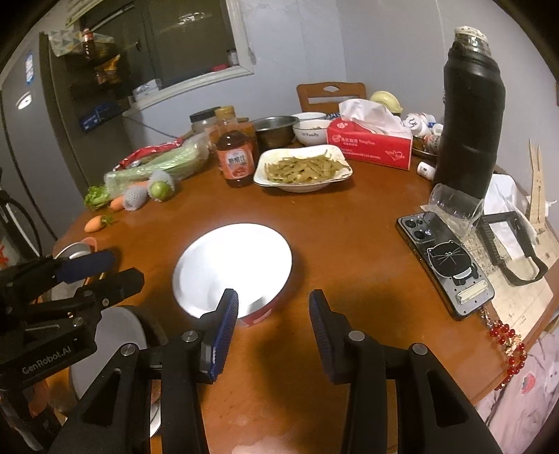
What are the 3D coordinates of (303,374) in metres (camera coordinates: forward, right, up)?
(0.153, 0.023, -0.112)

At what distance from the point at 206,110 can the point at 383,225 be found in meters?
0.542

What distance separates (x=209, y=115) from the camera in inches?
19.12

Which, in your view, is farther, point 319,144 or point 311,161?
point 319,144

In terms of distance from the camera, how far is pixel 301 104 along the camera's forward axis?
102.6 cm

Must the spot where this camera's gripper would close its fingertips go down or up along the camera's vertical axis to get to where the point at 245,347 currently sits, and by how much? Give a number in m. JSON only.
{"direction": "down", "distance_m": 0.062}

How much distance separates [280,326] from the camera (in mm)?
190

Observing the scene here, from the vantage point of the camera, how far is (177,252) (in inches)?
11.37

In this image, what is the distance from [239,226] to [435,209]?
0.272 metres

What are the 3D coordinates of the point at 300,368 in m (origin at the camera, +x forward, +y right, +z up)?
(0.158, 0.021, -0.109)

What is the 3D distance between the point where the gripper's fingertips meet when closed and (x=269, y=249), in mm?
78

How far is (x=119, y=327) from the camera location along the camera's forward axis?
15.0 cm

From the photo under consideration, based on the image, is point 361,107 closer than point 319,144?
Yes

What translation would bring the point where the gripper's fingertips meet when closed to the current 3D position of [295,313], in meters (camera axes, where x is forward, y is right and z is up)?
(0.068, 0.018, -0.034)

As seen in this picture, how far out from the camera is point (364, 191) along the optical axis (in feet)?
1.080

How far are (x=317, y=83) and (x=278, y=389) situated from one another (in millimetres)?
1321

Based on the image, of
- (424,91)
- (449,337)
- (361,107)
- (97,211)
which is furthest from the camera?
(424,91)

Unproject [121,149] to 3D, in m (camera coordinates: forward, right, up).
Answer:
(1.041, -0.999, 0.577)

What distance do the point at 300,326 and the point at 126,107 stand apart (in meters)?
1.409

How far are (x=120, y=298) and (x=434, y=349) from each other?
255 mm

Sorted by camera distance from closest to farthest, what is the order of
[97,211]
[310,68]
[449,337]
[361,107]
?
1. [449,337]
2. [361,107]
3. [97,211]
4. [310,68]

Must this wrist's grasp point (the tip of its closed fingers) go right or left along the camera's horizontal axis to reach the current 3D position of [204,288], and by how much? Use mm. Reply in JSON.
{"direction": "left", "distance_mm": 65}

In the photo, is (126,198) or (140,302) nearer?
(140,302)

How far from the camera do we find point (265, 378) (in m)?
0.154

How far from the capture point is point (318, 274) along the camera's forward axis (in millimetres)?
227

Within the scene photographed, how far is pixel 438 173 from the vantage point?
0.253 m

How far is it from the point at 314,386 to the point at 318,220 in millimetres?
209
